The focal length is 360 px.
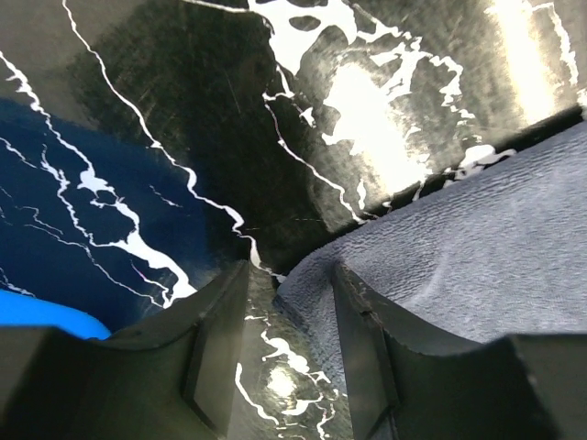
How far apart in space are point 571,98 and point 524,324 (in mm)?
103

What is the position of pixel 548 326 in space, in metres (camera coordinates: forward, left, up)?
(0.173, -0.124, -0.051)

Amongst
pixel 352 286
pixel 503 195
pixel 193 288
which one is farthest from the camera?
pixel 193 288

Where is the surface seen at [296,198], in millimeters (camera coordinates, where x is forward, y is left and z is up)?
(139, -1, 10)

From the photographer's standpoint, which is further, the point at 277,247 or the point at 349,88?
the point at 277,247

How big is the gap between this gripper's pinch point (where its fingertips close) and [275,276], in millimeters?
9

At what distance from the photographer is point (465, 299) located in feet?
0.53

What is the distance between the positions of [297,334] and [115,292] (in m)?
0.08

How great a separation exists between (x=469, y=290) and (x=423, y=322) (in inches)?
3.41

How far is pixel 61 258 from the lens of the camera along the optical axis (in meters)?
0.14

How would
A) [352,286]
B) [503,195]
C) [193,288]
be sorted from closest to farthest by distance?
[352,286]
[503,195]
[193,288]

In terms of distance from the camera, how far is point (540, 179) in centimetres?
13.3

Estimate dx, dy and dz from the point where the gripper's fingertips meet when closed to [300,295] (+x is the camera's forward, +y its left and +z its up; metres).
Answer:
(0.008, -0.004, -0.012)

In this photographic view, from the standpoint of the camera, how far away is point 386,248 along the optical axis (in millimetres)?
146

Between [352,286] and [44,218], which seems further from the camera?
[44,218]

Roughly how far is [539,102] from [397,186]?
5.8 centimetres

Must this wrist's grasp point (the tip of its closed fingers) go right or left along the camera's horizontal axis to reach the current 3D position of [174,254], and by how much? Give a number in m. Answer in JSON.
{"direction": "left", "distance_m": 0.048}

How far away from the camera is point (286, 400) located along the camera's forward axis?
0.19 m

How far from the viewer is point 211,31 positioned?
112 millimetres

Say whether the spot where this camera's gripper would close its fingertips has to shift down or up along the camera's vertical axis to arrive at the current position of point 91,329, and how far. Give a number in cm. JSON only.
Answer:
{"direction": "down", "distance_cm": 2.5}

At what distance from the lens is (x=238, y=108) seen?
0.403ft

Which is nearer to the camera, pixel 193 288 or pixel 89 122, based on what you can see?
pixel 89 122

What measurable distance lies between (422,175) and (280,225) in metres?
0.06

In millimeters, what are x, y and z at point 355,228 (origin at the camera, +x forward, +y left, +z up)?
(147, -25, -2)

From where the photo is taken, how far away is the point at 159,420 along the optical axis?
0.06m

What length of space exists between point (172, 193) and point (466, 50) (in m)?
0.12

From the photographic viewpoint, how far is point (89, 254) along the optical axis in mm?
145
